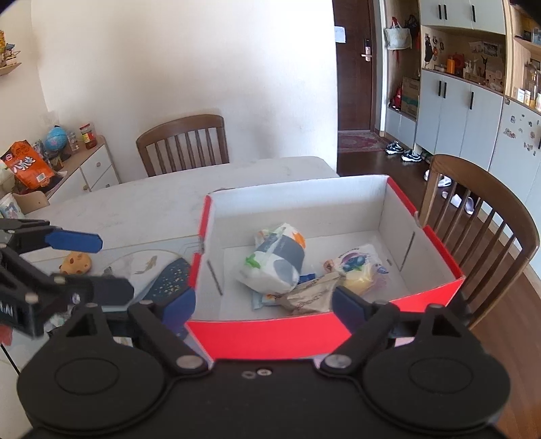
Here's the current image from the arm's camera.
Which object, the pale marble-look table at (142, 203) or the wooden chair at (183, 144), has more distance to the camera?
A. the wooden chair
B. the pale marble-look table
A
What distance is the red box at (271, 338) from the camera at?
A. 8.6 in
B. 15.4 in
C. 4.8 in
A
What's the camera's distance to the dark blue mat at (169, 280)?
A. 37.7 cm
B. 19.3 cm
A
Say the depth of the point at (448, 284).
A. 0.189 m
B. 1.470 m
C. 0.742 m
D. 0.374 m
A
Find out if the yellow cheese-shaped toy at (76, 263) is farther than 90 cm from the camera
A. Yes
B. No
B
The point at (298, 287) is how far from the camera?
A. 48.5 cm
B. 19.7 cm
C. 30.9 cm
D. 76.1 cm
C
